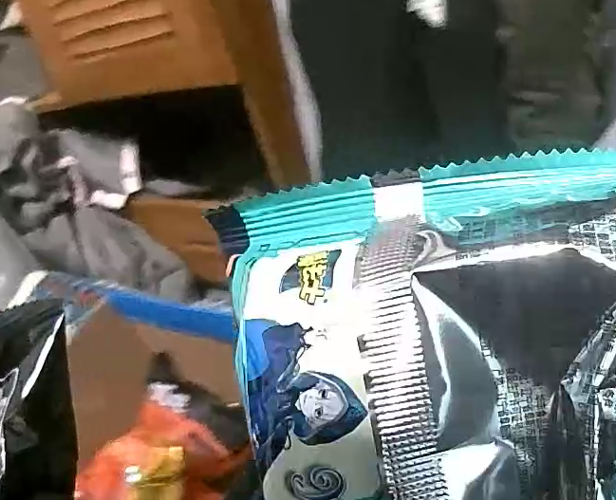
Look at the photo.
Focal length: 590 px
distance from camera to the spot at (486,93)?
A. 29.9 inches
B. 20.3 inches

B. 20.3 inches

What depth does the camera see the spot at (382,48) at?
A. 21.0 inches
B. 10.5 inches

A. 21.0 inches

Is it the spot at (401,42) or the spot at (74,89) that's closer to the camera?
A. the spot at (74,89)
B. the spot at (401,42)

B. the spot at (401,42)

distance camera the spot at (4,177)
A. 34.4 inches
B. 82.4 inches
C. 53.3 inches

A. 34.4 inches

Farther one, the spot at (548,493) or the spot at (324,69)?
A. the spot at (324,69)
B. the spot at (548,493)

A. the spot at (324,69)

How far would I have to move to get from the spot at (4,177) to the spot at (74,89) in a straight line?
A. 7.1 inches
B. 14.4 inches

A. 7.1 inches

